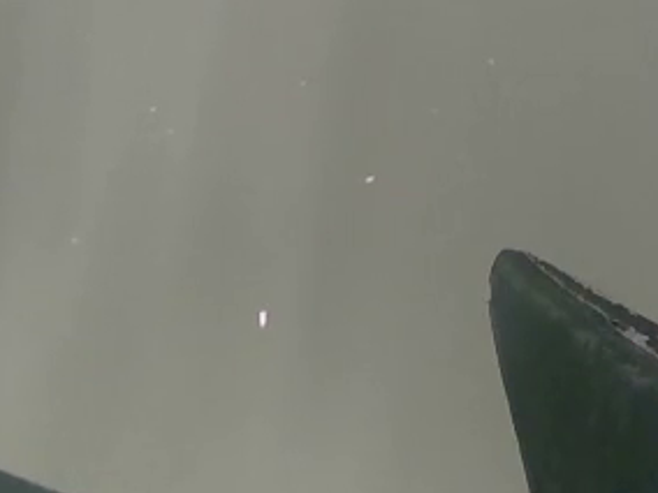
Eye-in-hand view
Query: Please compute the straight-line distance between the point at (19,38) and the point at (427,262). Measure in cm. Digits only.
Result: 32.5
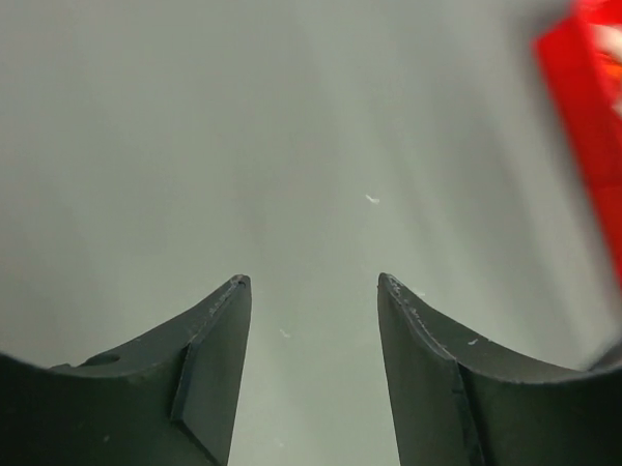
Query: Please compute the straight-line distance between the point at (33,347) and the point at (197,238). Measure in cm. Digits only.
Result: 14.1
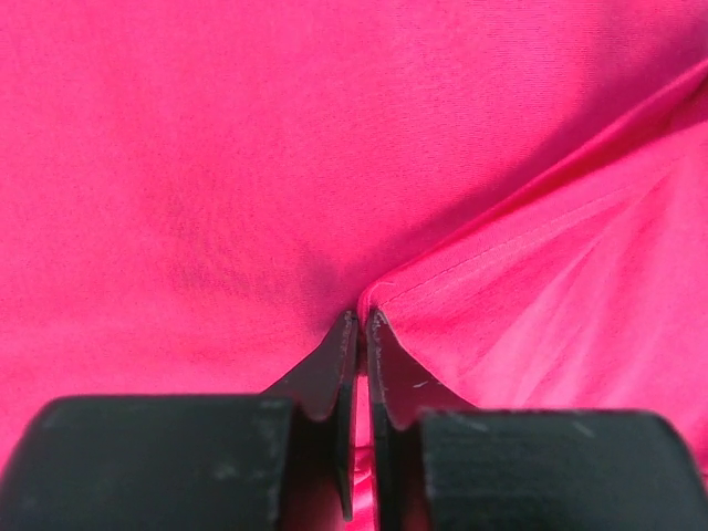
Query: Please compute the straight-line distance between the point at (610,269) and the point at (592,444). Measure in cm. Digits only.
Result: 16.3
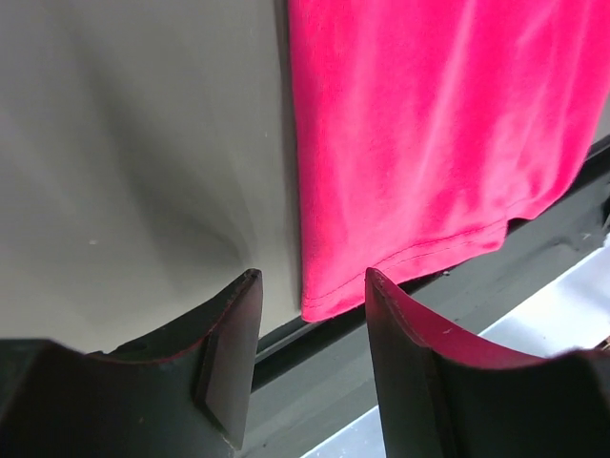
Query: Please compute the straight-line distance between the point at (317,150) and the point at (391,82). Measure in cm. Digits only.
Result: 3.6
